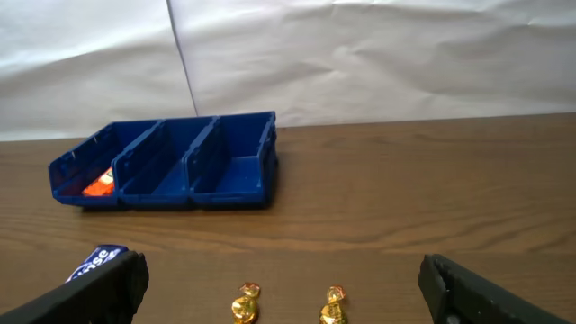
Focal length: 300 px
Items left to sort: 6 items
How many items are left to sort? 6 items
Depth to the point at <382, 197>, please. The depth is 389 mm.
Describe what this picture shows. A gripper with two dark fingers is over a wooden table that holds a row of blue bins and a few small items, with a white sheet behind.
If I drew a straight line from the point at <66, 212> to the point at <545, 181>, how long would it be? The distance is about 672 mm.
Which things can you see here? There are blue open bins, an orange item, a blue and white packet, two gold-coloured objects, a wooden table, a white backdrop and two dark gripper fingers.
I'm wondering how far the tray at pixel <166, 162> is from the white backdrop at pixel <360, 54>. About 385 mm, straight-line.
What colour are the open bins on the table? The bins are blue.
